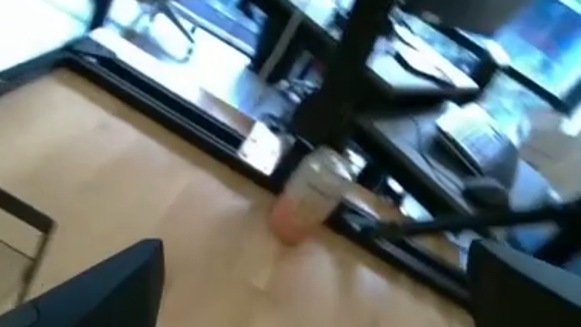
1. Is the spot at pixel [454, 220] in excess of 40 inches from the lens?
No.
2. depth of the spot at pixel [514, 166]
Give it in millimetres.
Approximately 1249 millimetres.
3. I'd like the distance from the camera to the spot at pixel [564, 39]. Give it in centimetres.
Approximately 344.8 centimetres.
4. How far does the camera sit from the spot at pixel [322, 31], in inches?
Approximately 40.3 inches.
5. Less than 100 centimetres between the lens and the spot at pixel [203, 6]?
No.
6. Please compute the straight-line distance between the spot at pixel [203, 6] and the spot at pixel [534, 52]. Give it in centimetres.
Approximately 228.8 centimetres.
